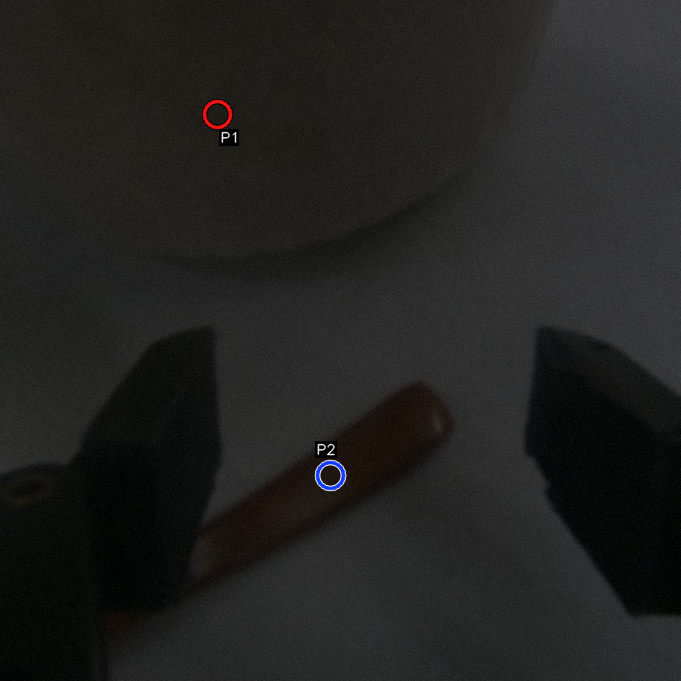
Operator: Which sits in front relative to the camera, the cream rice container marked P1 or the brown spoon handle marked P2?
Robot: the cream rice container
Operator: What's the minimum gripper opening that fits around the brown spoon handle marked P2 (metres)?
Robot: 0.013 metres
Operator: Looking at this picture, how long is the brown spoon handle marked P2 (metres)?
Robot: 0.067 metres
